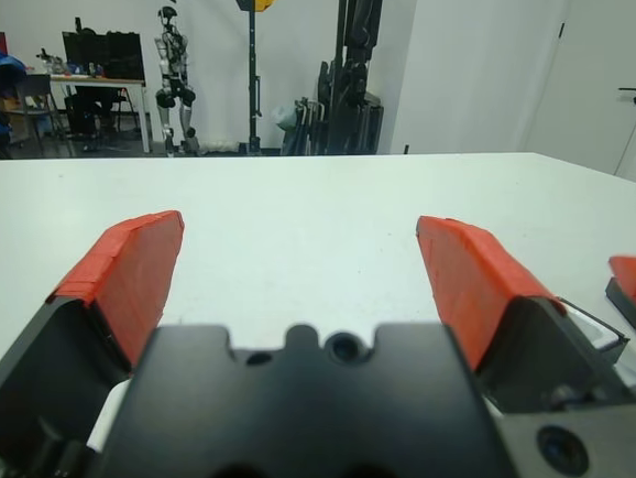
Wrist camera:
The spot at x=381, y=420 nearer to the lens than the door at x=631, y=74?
yes
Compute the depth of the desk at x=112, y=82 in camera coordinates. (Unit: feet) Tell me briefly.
Close to 8.5 feet.
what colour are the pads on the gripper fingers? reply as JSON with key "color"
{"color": "red-orange"}
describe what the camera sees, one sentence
A gripper's two open jaws reach over a mostly bare table, with a humanoid robot, stands and a desk with monitors against the wall behind.
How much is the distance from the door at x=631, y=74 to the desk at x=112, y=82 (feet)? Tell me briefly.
They're about 12.0 feet apart.
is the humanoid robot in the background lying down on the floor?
No, it's upright.
